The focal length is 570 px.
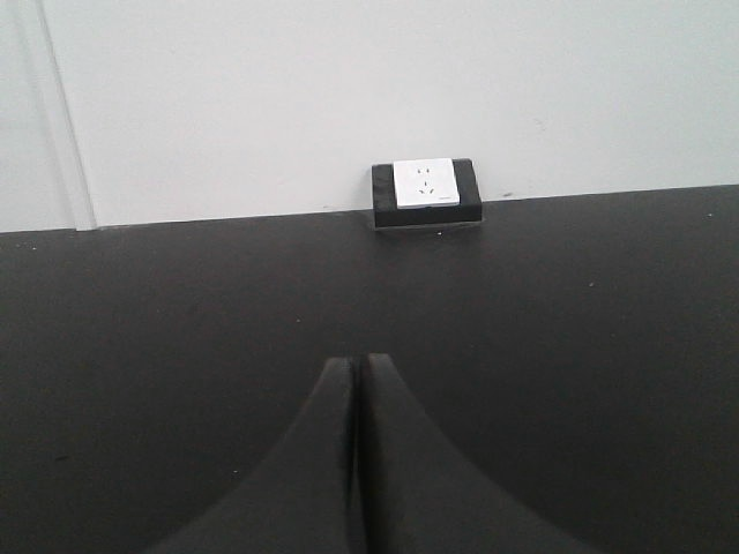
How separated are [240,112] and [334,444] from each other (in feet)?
2.575

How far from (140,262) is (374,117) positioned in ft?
1.237

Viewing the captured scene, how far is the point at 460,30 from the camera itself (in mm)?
776

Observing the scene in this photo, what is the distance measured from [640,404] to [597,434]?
4.9cm

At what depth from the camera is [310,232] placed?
787mm

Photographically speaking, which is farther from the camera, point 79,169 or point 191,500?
point 79,169

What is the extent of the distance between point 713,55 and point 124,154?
0.841 metres

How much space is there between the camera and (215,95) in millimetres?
807

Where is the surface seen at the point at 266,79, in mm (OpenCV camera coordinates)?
(-127, -240, 799)

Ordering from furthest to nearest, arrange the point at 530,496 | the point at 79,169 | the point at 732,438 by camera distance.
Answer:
the point at 79,169 > the point at 732,438 > the point at 530,496

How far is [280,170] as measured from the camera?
0.847m

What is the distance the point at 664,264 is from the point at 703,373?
210 mm

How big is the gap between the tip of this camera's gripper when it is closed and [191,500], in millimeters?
277

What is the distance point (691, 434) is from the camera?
1.213 feet

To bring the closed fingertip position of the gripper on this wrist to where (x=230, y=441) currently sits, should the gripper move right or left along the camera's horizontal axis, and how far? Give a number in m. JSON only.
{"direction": "left", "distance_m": 0.088}

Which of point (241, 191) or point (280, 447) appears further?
point (241, 191)

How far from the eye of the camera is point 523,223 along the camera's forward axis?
758mm

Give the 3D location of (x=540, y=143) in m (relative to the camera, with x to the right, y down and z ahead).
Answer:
(0.268, -0.156, 0.834)

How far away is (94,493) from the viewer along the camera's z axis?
358 mm

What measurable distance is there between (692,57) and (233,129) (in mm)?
646

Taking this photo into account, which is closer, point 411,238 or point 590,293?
point 590,293

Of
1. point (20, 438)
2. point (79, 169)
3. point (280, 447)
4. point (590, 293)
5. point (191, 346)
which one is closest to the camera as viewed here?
point (280, 447)

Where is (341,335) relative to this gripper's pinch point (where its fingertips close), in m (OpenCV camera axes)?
(-0.015, 0.048, 0.400)

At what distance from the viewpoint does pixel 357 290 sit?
606 mm

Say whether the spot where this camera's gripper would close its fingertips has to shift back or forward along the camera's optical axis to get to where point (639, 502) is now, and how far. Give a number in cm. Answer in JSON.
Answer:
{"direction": "forward", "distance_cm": 20.2}

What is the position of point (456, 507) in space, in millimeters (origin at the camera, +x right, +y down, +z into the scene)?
(11, 30, 66)

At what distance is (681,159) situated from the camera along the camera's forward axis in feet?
2.767
